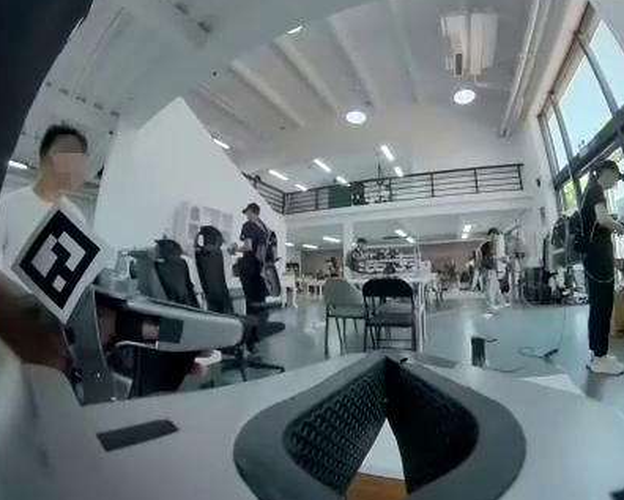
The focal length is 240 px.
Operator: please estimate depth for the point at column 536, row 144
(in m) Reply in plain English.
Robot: Roughly 3.40 metres from the viewpoint.
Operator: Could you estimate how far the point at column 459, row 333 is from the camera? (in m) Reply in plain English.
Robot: 2.42 metres or so.
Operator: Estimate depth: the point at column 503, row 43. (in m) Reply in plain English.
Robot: About 2.62 metres from the camera.
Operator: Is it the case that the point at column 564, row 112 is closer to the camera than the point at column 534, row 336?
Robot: no
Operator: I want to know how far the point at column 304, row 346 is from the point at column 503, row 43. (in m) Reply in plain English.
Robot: ~6.20 metres
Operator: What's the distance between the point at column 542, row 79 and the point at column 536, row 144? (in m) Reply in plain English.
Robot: Best guess: 1.50 metres.
